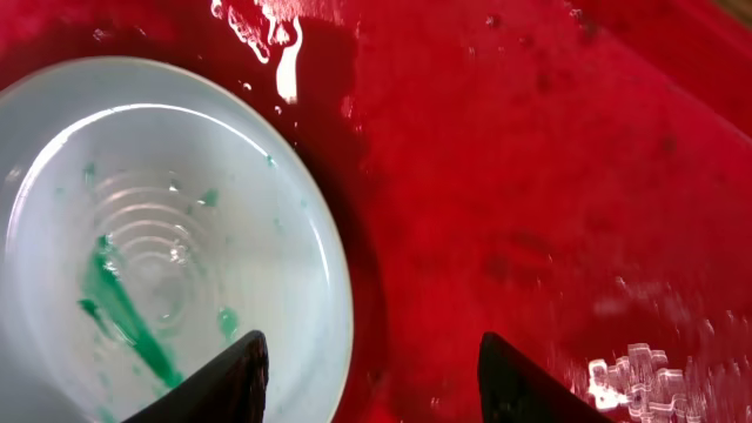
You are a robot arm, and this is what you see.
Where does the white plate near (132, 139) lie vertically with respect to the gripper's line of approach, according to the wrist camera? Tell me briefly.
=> Target offset 0.033 m up.
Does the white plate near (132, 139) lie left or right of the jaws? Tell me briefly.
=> For the white plate near (132, 139), it's left.
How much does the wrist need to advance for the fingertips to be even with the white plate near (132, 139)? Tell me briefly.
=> Something like 0.082 m.
